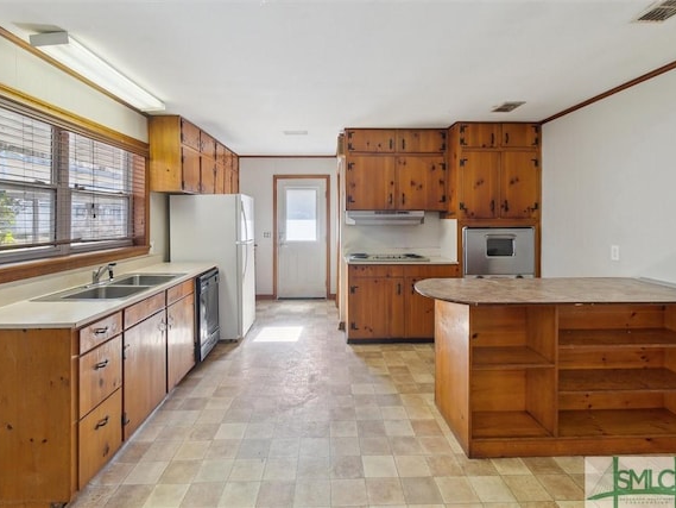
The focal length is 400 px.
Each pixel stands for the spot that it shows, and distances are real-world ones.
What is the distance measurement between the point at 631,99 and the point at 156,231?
4.37 metres

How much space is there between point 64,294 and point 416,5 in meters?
2.67

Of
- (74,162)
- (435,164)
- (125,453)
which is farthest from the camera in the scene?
(435,164)

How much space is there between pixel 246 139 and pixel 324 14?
335 cm

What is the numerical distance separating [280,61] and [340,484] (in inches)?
102

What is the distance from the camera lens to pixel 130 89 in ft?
9.48

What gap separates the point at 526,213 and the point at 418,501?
343cm

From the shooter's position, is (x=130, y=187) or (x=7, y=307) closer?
(x=7, y=307)

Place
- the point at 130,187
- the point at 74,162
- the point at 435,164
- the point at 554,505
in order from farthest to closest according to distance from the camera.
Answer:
the point at 435,164, the point at 130,187, the point at 74,162, the point at 554,505

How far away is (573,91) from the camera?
3.34 meters

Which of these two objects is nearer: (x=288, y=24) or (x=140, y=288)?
(x=288, y=24)

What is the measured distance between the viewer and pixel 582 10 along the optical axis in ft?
6.89

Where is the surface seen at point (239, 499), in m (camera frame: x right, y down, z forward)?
(-0.48, 1.19, 1.92)

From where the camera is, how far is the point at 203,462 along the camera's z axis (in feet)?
7.25

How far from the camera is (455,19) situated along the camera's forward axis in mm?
2158

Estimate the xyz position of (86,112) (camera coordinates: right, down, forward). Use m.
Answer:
(-1.89, -1.06, 2.92)

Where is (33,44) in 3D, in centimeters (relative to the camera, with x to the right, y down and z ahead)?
(-175, -120, 222)

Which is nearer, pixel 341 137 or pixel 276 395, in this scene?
pixel 276 395

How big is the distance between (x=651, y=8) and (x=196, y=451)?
3.46 metres

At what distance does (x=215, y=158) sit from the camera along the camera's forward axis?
5108 millimetres

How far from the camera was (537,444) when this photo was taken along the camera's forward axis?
231 centimetres

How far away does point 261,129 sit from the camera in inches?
182

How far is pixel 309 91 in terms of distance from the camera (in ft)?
10.7
